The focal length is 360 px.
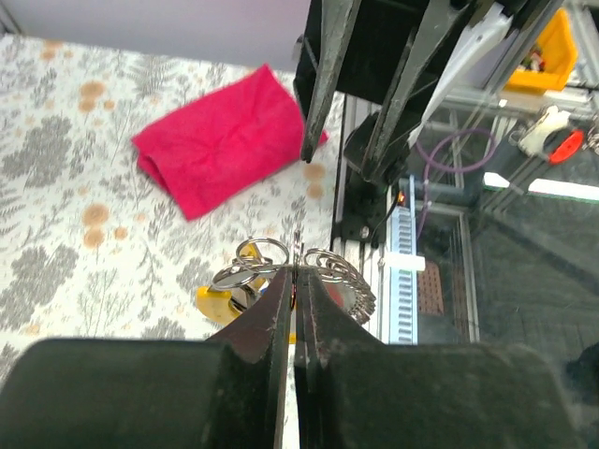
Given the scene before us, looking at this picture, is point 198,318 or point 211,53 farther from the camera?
point 211,53

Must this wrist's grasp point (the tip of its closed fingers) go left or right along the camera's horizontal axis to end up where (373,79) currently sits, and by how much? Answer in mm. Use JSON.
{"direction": "right", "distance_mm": 43}

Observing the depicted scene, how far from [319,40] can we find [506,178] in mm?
598

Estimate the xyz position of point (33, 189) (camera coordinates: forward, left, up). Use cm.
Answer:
(57.3, 42.8, 6.4)

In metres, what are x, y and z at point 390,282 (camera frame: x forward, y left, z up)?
(0.543, -0.132, -0.080)

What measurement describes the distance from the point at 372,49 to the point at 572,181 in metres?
0.66

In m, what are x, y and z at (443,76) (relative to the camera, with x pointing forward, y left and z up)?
(0.448, -0.175, 0.190)

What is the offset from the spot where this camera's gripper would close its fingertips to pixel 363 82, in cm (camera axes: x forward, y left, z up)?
(4.9, -3.8, 9.9)

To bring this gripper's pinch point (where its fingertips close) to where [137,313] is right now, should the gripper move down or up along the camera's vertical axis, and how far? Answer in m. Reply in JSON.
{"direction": "down", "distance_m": 0.097}

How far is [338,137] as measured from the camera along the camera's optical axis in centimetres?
66.8

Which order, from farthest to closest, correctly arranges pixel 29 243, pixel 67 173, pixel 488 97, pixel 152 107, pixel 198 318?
pixel 488 97 > pixel 152 107 > pixel 67 173 > pixel 29 243 > pixel 198 318

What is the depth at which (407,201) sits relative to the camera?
614 millimetres

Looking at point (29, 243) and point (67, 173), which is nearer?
point (29, 243)

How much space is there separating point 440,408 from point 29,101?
84.5 cm

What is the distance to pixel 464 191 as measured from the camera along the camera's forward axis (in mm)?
633

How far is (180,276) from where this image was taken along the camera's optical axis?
1.717ft

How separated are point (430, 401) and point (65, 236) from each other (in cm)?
62.6

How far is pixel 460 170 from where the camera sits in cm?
65.3

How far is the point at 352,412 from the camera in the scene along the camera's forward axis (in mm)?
30

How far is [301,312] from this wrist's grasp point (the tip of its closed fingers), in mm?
54

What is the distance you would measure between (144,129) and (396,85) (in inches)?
22.05

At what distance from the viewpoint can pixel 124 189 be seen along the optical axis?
0.58 meters

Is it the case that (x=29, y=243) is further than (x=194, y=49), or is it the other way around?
(x=194, y=49)

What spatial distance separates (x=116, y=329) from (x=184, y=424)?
0.53 m

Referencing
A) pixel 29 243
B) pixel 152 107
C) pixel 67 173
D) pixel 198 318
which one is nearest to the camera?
pixel 198 318

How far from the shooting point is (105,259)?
1.729 feet

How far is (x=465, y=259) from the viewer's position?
0.57 metres
